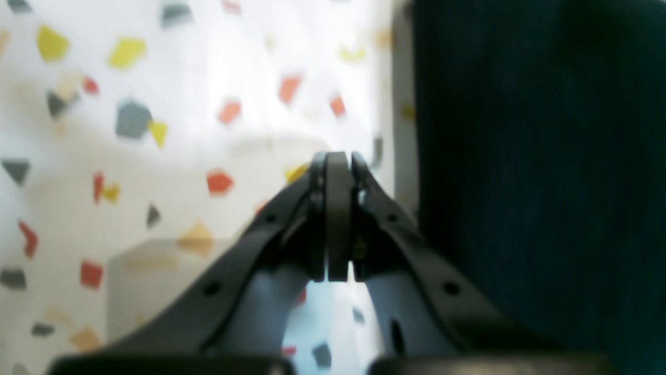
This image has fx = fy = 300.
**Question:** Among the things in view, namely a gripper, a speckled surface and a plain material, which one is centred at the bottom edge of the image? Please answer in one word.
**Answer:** Gripper

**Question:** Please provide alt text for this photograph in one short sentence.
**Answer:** A dark gripper reaches over a pale surface with multicoloured angular flecks, beside a dark material.

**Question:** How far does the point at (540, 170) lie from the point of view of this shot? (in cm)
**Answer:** About 13.2 centimetres.

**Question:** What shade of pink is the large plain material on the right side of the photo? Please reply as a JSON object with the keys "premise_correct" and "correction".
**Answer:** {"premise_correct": false, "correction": "The large plain material on the right is not pink; it is very dark, close to black or navy."}

